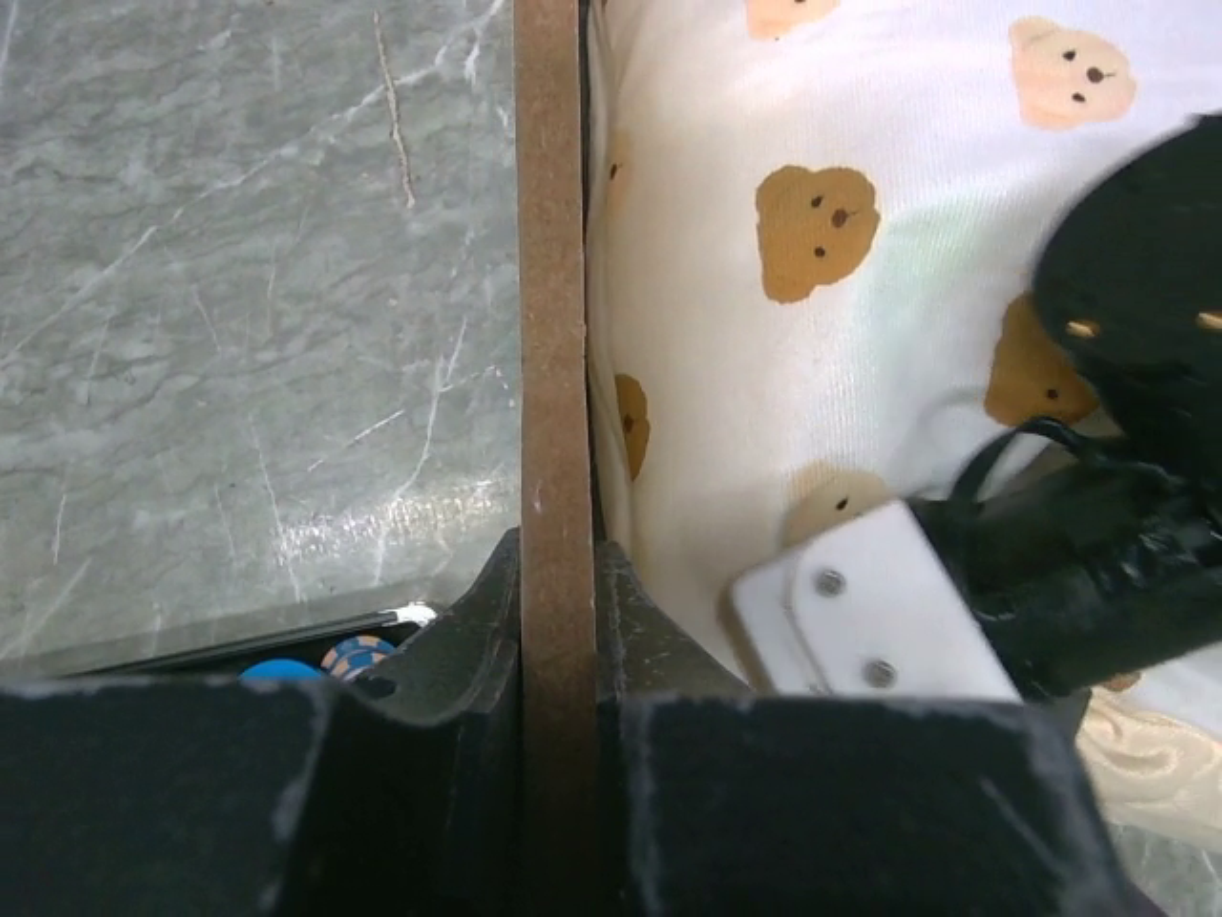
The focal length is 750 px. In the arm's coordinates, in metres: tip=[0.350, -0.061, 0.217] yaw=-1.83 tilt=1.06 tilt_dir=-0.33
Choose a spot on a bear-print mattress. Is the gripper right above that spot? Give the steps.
Bear-print mattress: at (833, 182)
Going straight down, the gripper lands at: (544, 575)
Offset right in the image ~ 0.067 m
Offset up in the image ~ 0.099 m
Image right, in the arm's axes = (cos(yaw), sin(yaw)) = (cos(-1.83), sin(-1.83)) = (-0.256, -0.967)
Image up, in the arm's axes = (-sin(yaw), cos(yaw)) = (0.967, -0.256)
Move = offset right * image right + offset up * image up = 0.067 * (-0.256, -0.967) + 0.099 * (0.967, -0.256) = (0.079, -0.090) m
Goal = tip + move = (0.350, -0.061) + (0.079, -0.090) = (0.429, -0.151) m
Length of the move = sqrt(0.079**2 + (-0.090)**2) = 0.120 m
Lined up (within 0.02 m)? 0.120 >= 0.02, so no
